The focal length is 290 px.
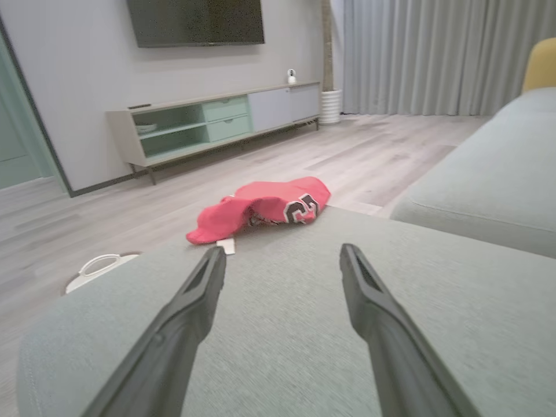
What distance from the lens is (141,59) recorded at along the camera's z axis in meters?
2.172

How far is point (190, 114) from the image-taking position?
231.4cm

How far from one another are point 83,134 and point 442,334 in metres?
2.387

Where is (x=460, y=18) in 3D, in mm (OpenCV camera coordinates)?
(1881, -1967, 3004)

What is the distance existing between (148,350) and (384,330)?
5.8cm

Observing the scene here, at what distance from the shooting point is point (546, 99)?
1.408 meters

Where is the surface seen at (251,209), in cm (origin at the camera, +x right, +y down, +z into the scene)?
(-3.9, 0.3, 42.9)

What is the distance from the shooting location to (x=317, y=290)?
11.71 inches

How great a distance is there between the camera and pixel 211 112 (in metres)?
2.290

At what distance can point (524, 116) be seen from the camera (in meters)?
1.098

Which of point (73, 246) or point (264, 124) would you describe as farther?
point (264, 124)

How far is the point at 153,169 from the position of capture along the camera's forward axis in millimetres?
2461

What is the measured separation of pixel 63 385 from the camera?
0.829ft

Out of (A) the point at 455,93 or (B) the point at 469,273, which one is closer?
(B) the point at 469,273

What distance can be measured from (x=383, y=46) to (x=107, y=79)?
313.1cm

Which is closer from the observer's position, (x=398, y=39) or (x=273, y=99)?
(x=273, y=99)

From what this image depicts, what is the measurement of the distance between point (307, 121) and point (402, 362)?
3297 millimetres

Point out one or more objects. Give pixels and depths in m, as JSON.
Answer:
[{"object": "garment", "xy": [261, 208], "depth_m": 0.420}, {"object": "low cabinet", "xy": [215, 121], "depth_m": 2.332}]
